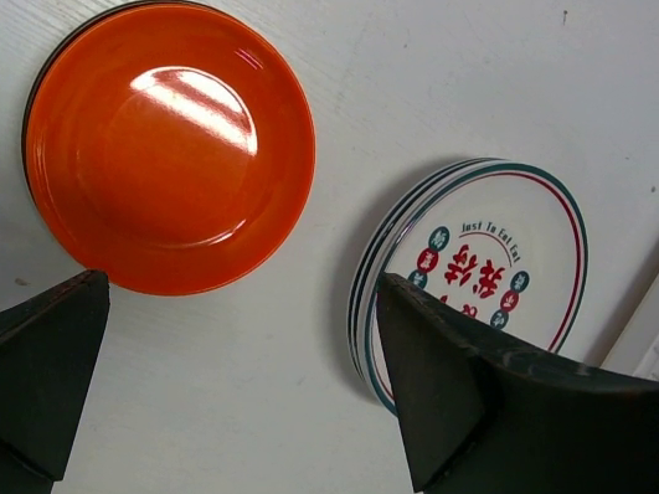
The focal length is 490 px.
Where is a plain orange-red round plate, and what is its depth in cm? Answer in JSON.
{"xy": [169, 137], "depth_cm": 26.1}
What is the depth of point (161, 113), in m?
0.257
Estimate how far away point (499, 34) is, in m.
0.332
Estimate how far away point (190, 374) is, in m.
0.315
